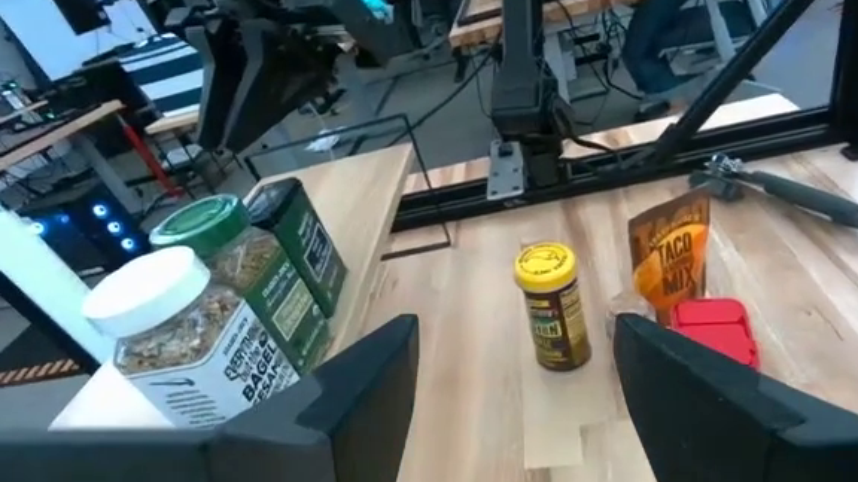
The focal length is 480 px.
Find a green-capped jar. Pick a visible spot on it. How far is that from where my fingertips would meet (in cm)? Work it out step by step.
Where the fingertips would meet: at (524, 339), depth ≈ 11.0 cm
Green-capped jar: at (240, 250), depth ≈ 23.8 cm
Forward = object depth − fingertip depth = 23.8 − 11.0 = 12.8 cm
Right of the fingertips ≈ -12.9 cm
Down from the fingertips ≈ -2.2 cm
Distance = √(forward² + right² + down²) = √(12.8² + (-12.9)² + (-2.2)²) = 18.3 cm
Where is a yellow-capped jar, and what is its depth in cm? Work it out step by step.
Location: (544, 265)
Edges: (527, 311), (580, 302)
Apparent size = √((580 − 527)² + (311 − 302)²) = 54 px
Physical size ≈ 4.2 cm
Depth = focal length × physical size / apparent size = 480 × 4.2 / 54 = 37.3 cm
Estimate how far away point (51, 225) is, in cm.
282.0
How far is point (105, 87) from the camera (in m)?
3.327
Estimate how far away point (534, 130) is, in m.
0.596
